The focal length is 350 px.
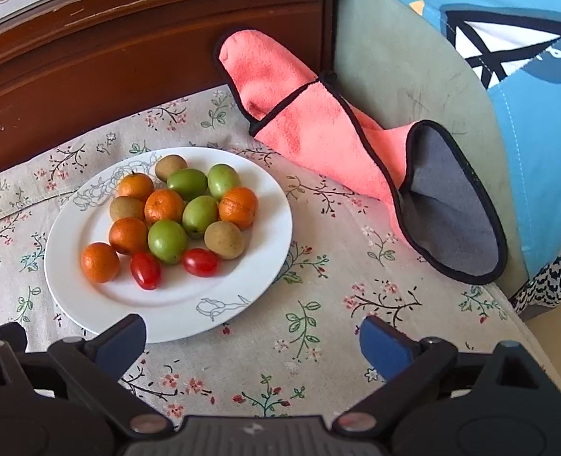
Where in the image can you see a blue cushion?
(543, 82)

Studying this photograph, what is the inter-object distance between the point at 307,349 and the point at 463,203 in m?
0.165

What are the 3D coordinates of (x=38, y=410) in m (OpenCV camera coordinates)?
(-0.045, 0.034, 0.048)

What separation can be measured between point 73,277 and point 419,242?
26.7cm

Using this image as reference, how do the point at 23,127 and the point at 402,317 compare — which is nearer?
the point at 402,317

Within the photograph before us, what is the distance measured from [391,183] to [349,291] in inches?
3.59

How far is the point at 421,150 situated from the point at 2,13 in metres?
0.428

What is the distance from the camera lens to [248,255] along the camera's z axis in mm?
257

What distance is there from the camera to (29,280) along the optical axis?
242 mm

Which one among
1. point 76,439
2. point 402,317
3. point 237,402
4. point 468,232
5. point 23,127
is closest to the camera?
point 76,439

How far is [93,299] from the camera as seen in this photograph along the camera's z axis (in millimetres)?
224

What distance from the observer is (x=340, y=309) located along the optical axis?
23.8cm

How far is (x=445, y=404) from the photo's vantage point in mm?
59

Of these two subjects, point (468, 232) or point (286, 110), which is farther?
point (286, 110)

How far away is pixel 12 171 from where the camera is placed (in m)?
0.287

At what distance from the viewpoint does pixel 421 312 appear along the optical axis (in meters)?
0.236

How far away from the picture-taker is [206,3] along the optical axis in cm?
28.1

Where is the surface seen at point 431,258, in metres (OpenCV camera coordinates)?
(0.115, 0.023, 0.251)
